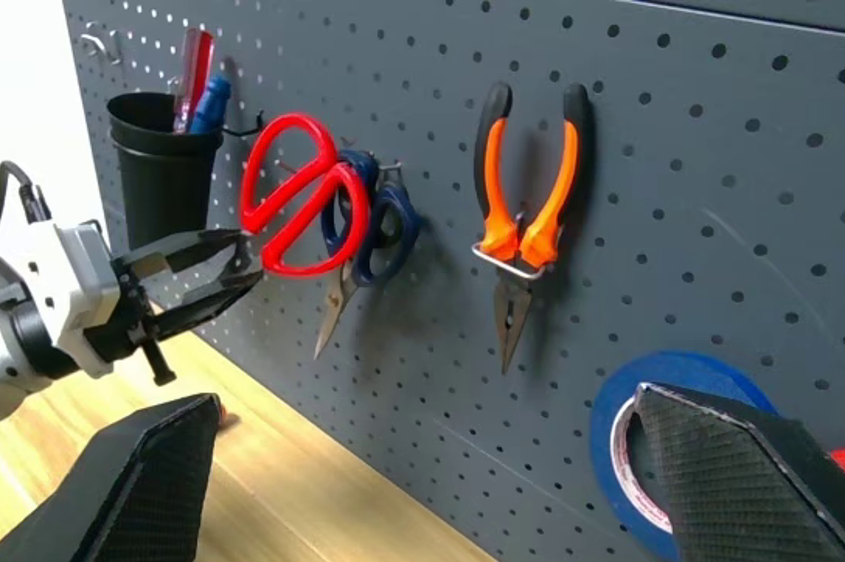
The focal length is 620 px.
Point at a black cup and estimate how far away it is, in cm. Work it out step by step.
Position in the image: (168, 166)
Opposite edges: (120, 172), (214, 158)
Span in pixels = sqrt((214 - 120)^2 + (172 - 158)^2) = 95 px
Actual span ≈ 6.9 cm
Distance = focal length * actual span / span in pixels = 620 * 6.9 / 95 = 45.0 cm
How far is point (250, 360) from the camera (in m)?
0.646
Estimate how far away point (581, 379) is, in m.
0.369
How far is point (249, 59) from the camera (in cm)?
45.8
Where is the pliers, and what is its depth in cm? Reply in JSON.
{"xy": [505, 244], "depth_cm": 33.0}
